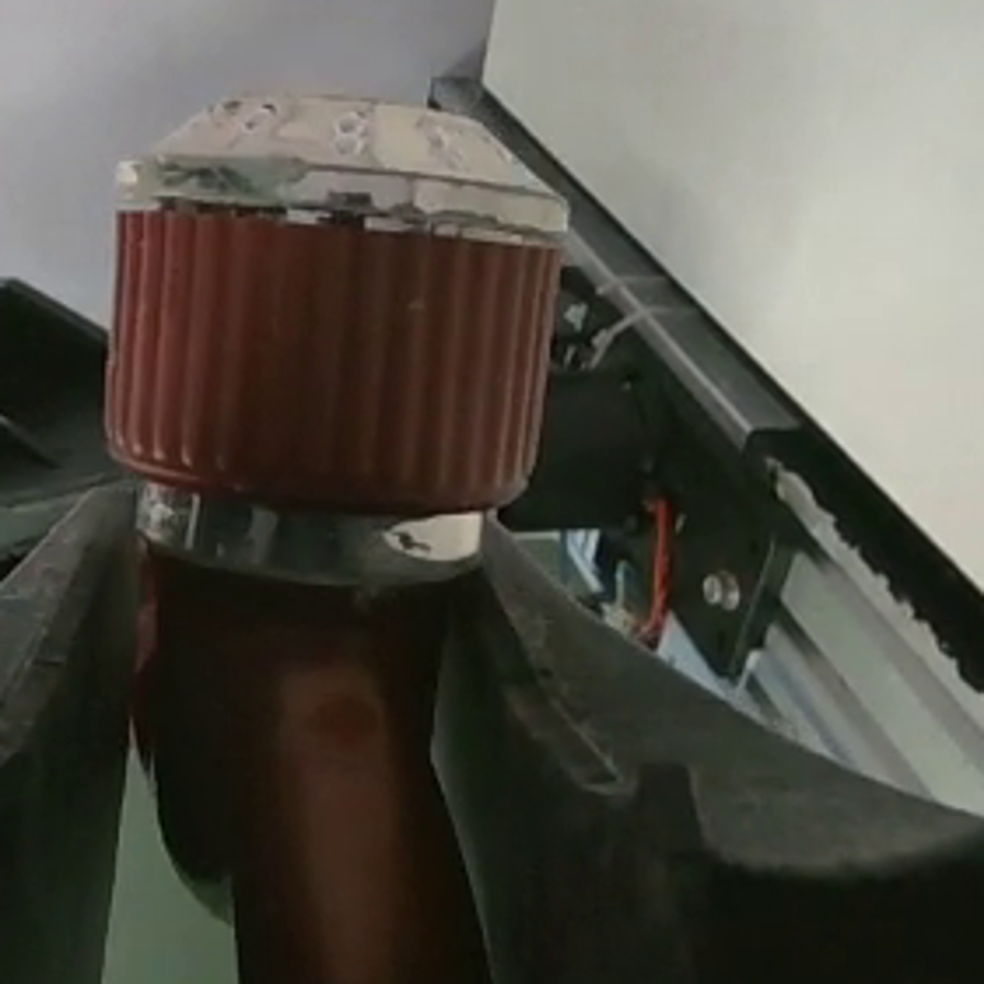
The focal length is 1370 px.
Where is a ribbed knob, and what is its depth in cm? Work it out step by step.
Location: (337, 264)
Endpoints: (118, 287), (547, 322)
Size in the image = √((547 - 118)² + (322 - 287)²) = 430 px
True size ≈ 3.9 cm
Distance = focal length · true size / size in the image = 1370 · 3.9 / 430 = 12.4 cm
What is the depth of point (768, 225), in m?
0.46
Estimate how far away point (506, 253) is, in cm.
12.0
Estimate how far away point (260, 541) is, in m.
0.12
